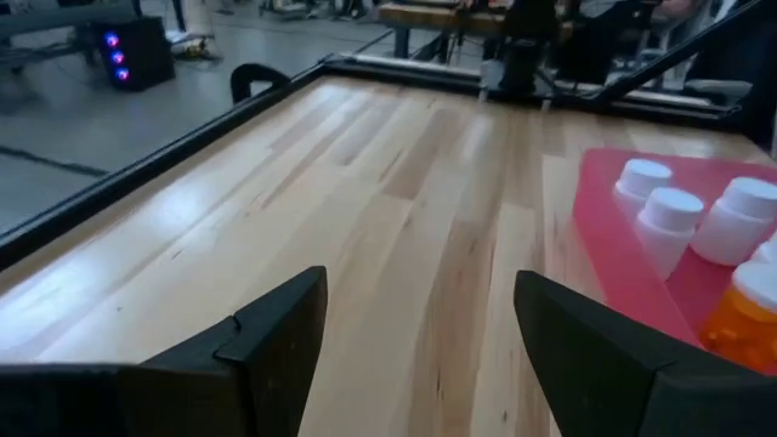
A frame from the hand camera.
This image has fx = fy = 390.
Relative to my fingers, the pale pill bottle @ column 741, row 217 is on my right.
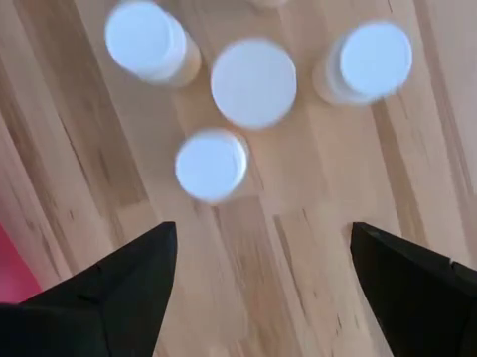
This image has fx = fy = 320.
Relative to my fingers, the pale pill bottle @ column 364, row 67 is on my right.
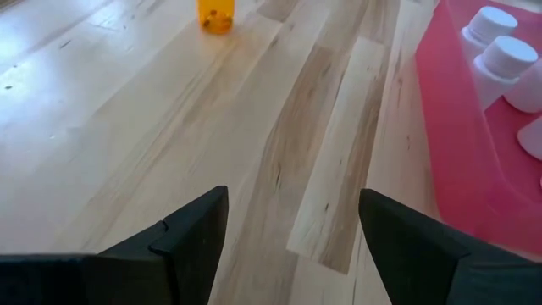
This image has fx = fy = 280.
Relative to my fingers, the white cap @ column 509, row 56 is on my right.
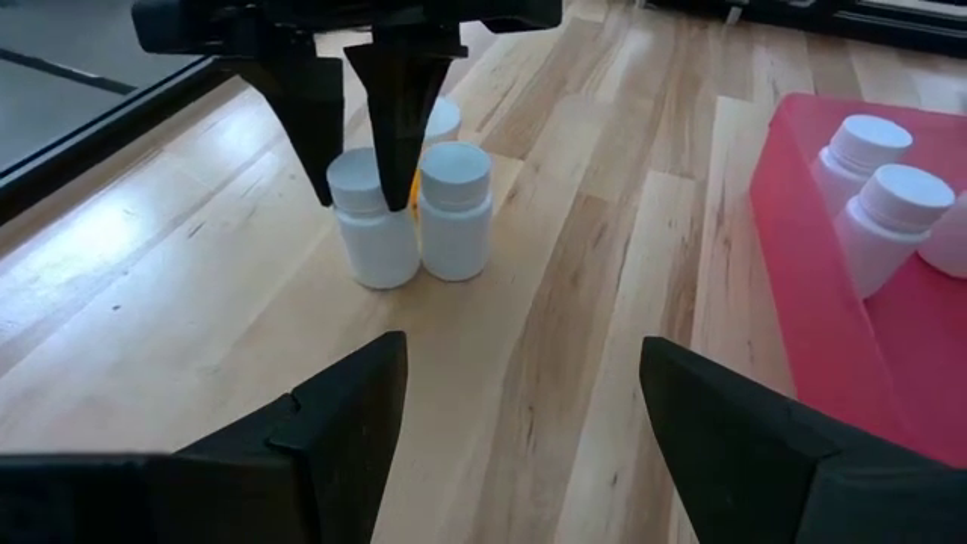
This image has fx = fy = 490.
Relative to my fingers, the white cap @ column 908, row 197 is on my right.
